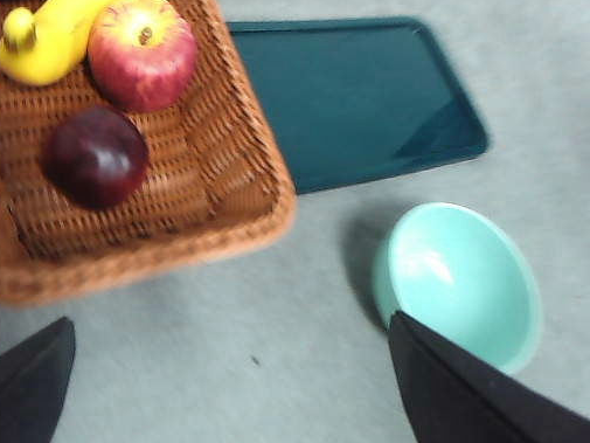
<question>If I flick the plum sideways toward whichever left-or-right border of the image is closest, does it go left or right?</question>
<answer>left</answer>
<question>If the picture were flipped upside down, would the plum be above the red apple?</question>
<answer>yes</answer>
